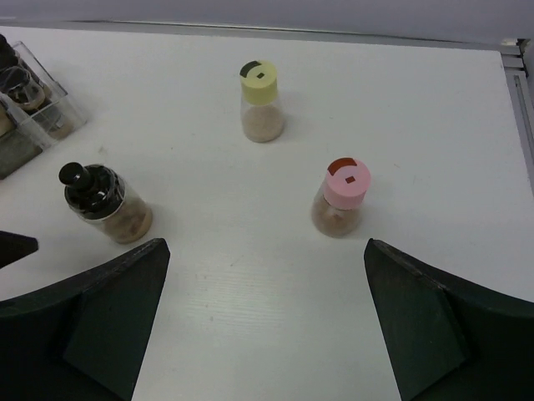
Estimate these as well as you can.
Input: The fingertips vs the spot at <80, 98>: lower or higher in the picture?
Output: Lower
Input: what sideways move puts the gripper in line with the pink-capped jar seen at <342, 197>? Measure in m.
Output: right 0.078
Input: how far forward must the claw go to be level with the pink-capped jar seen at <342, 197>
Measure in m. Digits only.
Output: 0.139
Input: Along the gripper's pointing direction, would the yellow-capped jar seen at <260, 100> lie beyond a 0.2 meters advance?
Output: Yes
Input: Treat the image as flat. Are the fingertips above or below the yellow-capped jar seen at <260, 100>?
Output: Below
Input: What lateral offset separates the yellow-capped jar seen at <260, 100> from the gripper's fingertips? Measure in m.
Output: left 0.006
